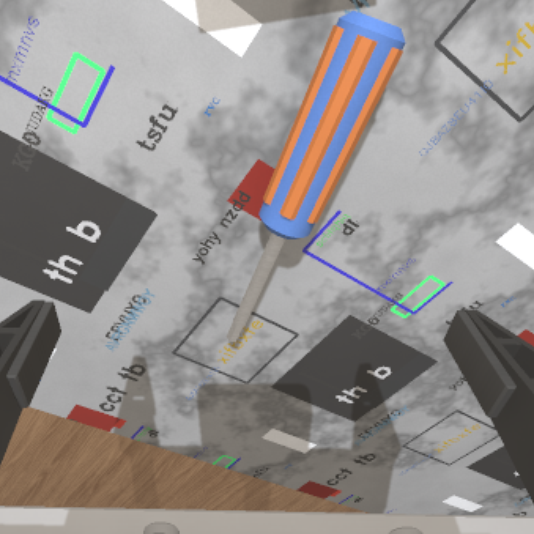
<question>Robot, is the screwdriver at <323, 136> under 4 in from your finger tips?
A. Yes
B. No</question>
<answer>A. Yes</answer>
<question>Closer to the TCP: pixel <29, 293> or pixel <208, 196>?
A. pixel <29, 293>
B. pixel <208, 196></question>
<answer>B. pixel <208, 196></answer>
